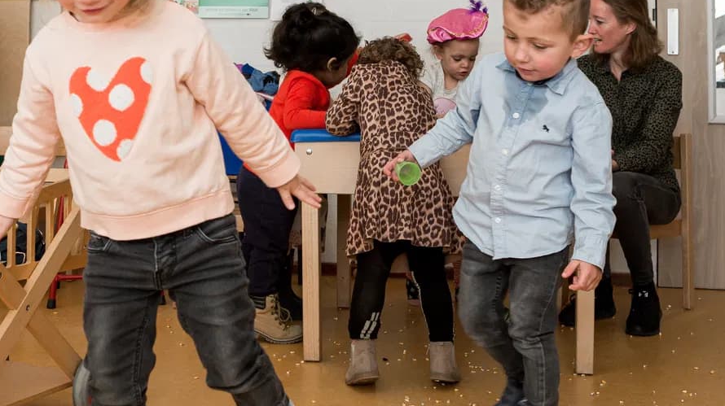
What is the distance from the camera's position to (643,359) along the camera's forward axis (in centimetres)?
311

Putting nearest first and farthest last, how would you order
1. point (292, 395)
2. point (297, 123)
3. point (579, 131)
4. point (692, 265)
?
point (579, 131), point (292, 395), point (297, 123), point (692, 265)

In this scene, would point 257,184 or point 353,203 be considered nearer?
point 353,203

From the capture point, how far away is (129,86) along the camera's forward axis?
1508mm

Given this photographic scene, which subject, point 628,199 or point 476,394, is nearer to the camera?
point 476,394

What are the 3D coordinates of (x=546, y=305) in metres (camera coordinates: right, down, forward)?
(0.40, 0.23, 2.16)

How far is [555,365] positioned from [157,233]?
3.50 feet

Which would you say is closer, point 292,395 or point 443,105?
point 292,395

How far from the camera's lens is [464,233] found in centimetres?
228

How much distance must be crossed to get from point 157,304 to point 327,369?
1.33 m

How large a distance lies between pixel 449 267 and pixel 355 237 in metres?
1.93

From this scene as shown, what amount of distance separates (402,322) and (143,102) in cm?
226

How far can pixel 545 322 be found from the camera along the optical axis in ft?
7.16

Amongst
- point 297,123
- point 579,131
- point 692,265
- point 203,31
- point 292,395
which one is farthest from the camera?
point 692,265

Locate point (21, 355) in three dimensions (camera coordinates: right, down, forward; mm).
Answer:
(-1058, 476, 2898)

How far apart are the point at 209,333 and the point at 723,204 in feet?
11.0

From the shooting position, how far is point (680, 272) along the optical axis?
449cm

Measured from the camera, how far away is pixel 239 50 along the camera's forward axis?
4607 millimetres

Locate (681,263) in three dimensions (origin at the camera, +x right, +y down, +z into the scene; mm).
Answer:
(1414, 271, 4474)

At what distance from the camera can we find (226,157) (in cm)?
396

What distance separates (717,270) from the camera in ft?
14.6

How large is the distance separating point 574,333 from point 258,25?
210 centimetres

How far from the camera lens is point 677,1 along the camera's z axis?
4.38m
